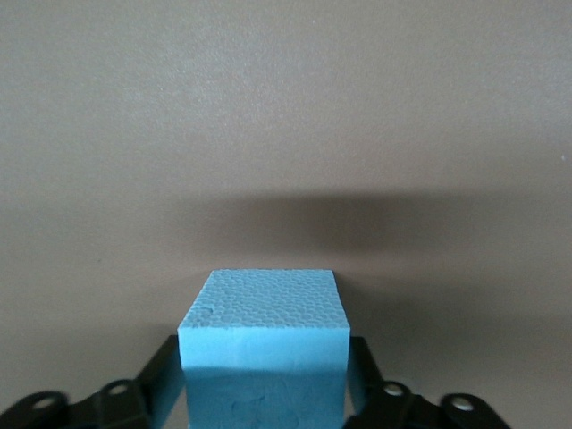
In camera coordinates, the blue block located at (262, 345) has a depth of 5 inches.
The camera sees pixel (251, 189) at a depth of 7 inches.
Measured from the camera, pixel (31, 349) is 7 inches away.
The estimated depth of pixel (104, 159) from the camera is 6 inches.
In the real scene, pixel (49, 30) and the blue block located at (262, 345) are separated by 6 inches, point to point.
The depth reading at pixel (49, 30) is 6 inches.
